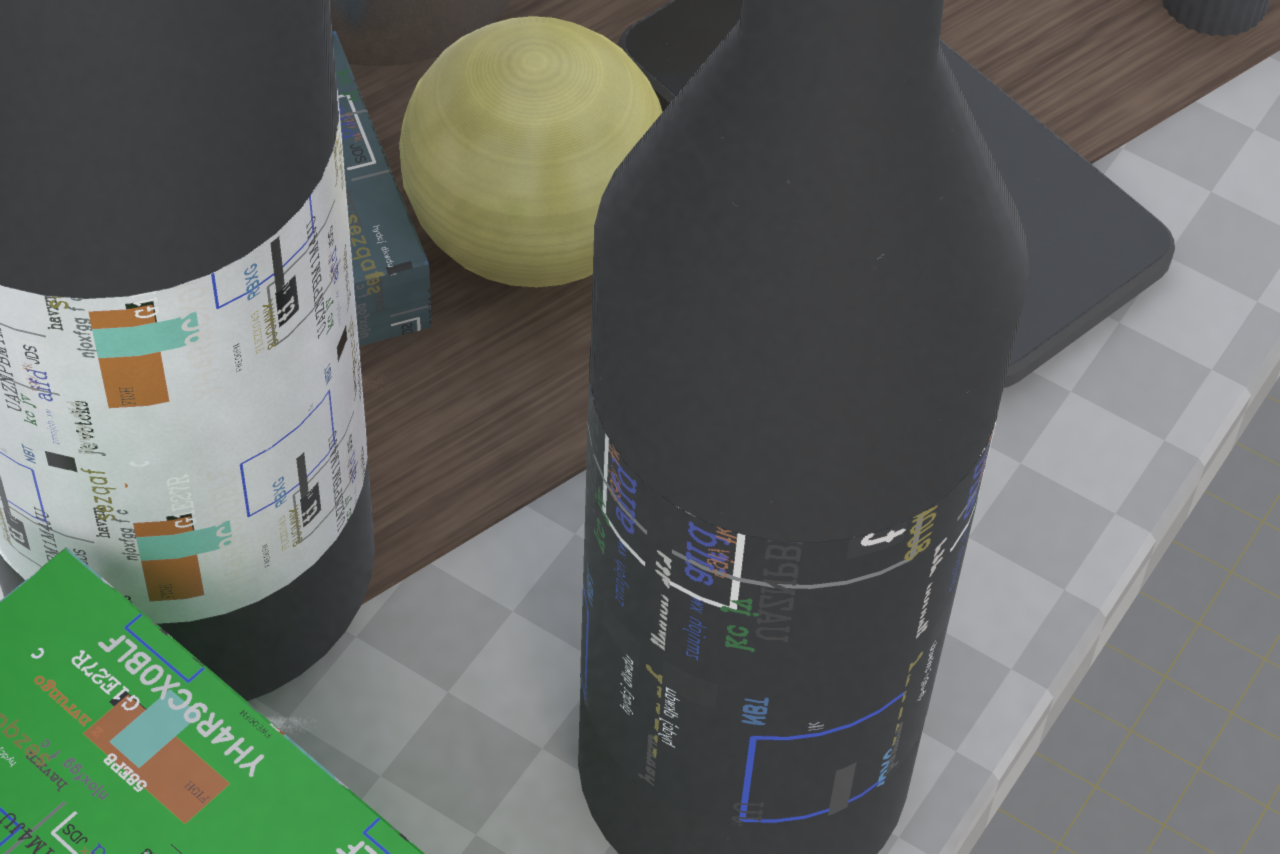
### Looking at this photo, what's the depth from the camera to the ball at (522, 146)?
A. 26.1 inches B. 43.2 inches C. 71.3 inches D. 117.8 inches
A.

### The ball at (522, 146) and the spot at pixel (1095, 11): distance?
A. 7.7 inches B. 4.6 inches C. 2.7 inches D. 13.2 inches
A.

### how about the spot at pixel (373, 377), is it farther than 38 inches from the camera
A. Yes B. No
B.

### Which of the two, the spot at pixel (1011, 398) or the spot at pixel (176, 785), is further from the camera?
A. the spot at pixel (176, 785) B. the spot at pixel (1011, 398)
B.

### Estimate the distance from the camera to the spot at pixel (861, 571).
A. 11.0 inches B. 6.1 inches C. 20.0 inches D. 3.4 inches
C.

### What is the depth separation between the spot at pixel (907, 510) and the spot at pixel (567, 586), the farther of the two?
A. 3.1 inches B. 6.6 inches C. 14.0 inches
B.

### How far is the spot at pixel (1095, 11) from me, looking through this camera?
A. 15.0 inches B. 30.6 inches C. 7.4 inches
B.

